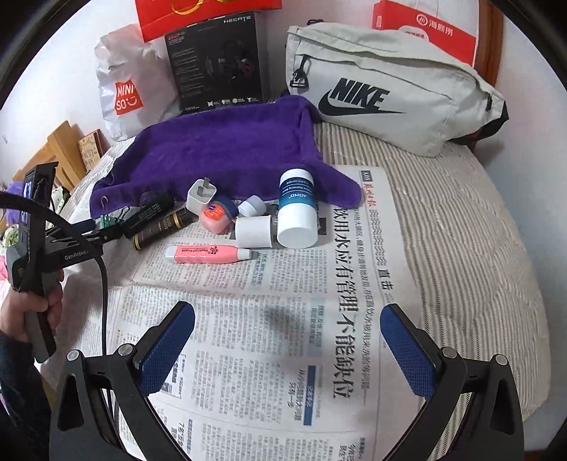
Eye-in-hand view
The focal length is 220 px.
Query: What's the distance to the point at (257, 396) from the camera position in centimetres? Digits only.
Result: 12.9
Query: Distance of the point at (455, 161) relative to the point at (369, 284) in centimetres? Digits only.
Result: 32.6
Query: Give me the depth of the point at (372, 144). (Unit: centimetres) Digits only.
Result: 30.9
Query: Quick one: depth of the point at (369, 284) in centimetres? Digits only.
Result: 17.5
Query: What's the depth to the point at (442, 132) in centimetres? Digits only.
Result: 24.3
